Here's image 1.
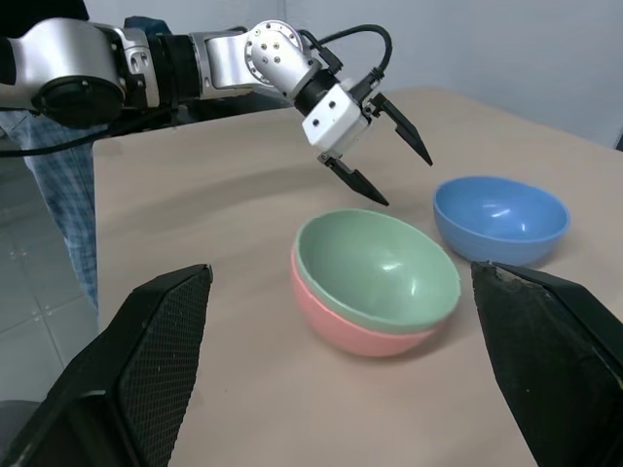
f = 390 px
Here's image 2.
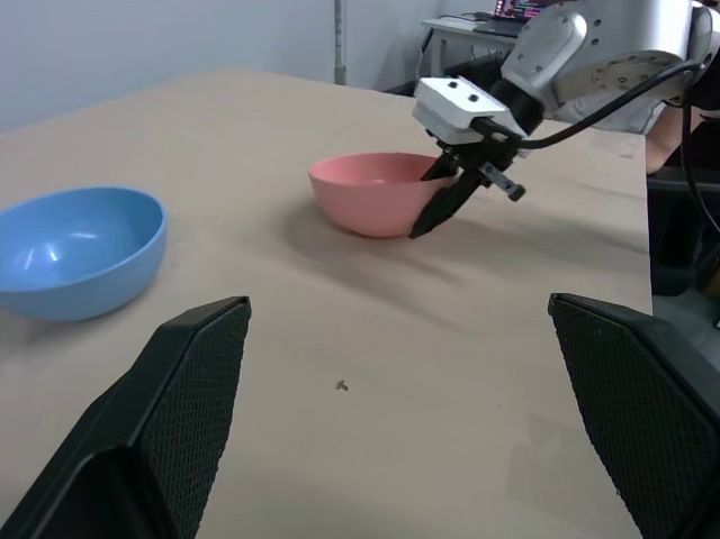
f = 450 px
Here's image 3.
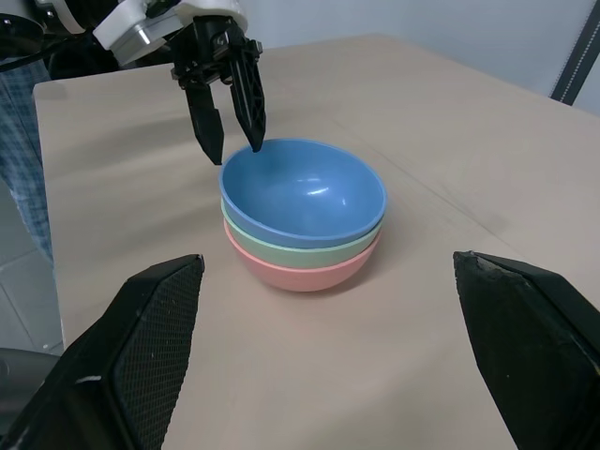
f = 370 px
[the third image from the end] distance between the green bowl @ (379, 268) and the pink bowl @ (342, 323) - 109 mm
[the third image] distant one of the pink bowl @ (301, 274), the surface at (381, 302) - the surface at (381, 302)
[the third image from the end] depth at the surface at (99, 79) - 300 mm
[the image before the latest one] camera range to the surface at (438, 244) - 394 mm
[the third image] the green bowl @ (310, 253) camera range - 247 mm
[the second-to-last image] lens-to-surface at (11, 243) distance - 332 mm
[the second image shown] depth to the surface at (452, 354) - 294 mm
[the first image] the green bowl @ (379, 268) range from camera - 351 mm
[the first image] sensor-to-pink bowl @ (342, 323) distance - 256 mm
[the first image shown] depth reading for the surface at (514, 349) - 79 mm
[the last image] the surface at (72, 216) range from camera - 378 mm
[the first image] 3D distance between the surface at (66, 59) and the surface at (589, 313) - 353 mm
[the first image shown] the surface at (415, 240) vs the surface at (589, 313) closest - the surface at (589, 313)
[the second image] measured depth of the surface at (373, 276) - 358 mm
